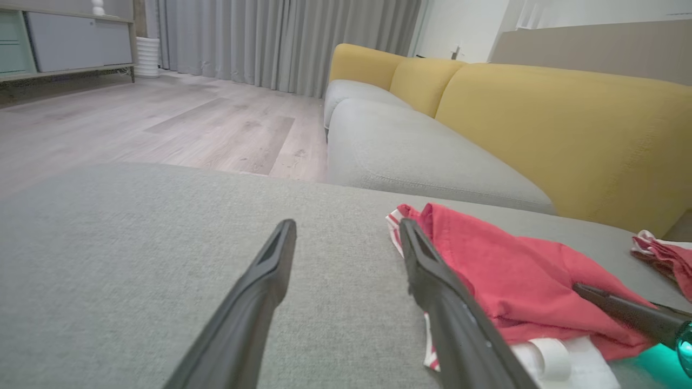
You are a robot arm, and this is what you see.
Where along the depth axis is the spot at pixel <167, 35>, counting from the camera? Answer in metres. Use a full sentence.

Measured from the camera, the spot at pixel <167, 35> is 3.0 m away.

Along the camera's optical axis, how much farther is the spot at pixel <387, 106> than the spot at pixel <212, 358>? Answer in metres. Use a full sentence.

Relative to the camera, the spot at pixel <387, 106> is deeper than the spot at pixel <212, 358> by 1.2 m.

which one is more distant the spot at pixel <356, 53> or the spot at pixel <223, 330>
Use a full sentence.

Comparing the spot at pixel <223, 330> and the spot at pixel <356, 53>, the more distant object is the spot at pixel <356, 53>.

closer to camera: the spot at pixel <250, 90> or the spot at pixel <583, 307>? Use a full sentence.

Checking the spot at pixel <250, 90> against the spot at pixel <583, 307>, the one with less depth is the spot at pixel <583, 307>.

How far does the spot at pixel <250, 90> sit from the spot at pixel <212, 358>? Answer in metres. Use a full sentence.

The vector from the spot at pixel <212, 358> to the spot at pixel <250, 90> has a length of 3.4 m.

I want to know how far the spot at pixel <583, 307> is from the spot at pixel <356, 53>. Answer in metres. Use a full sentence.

Measured point to point, the spot at pixel <583, 307> and the spot at pixel <356, 53> are 2.7 m apart.

